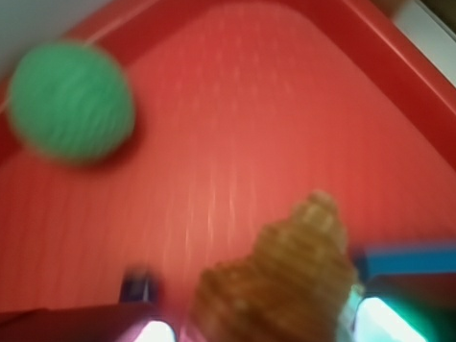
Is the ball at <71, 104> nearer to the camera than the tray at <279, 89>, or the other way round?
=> The ball
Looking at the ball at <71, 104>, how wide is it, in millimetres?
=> Roughly 39mm
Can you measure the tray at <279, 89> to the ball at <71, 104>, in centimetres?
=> Roughly 8.2cm
